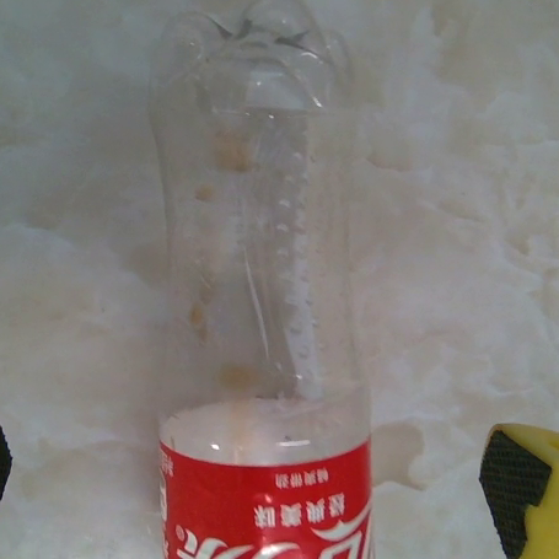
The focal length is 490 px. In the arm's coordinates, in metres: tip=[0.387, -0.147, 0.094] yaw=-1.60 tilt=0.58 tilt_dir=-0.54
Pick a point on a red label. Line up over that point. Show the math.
Red label: pixel (267, 504)
Where the gripper would land: (197, 399)
Gap right in the image ≈ 0.012 m
Gap up in the image ≈ -0.021 m
Image right, in the arm's axes = (cos(yaw), sin(yaw)) = (cos(-1.60), sin(-1.60)) = (-0.029, -1.000)
Image up, in the arm's axes = (-sin(yaw), cos(yaw)) = (1.000, -0.029)
Move = gap right × image right + gap up × image up = 0.012 × (-0.029, -1.000) + (-0.021) × (1.000, -0.029) = (-0.021, -0.011) m
Goal = tip + move = (0.387, -0.147) + (-0.021, -0.011) = (0.366, -0.158) m
Length of the move = √((-0.021)² + (-0.011)²) = 0.024 m
Lined up before moving (within 0.02 m)? 0.024 ≥ 0.02, so no
